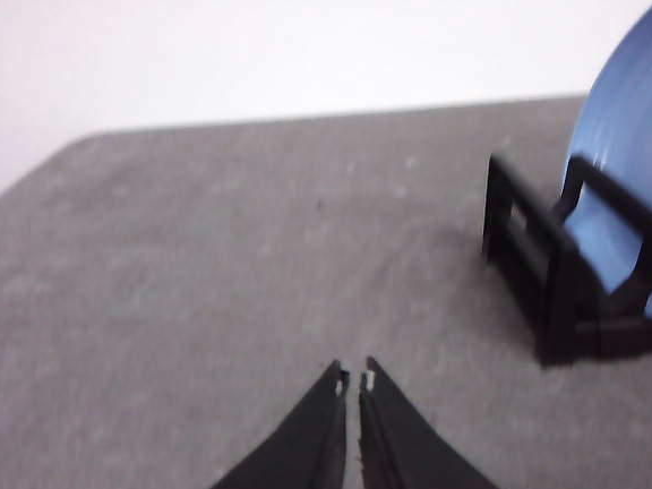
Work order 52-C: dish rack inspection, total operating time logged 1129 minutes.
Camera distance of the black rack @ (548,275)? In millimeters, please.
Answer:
~259 mm
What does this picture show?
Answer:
It shows a robot gripper's view of a mostly bare grey surface with a black rack holding a blue plate-like item on the right.
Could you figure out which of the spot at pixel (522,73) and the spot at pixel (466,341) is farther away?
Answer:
the spot at pixel (522,73)
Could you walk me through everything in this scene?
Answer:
A grey, slightly speckled surface fills most of the view, with a plain white background behind it. On the right, a black rack holds a light blue, rounded item that looks like a plate and is partly cut off by the edge of the photo. The dark tips of a gripper reach in from the bottom.
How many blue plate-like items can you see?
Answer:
Just one.
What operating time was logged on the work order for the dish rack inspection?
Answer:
The work order logged 1129 minutes of operating time.
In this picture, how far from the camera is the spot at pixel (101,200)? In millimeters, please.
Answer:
~540 mm
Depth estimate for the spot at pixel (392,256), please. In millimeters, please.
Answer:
~390 mm
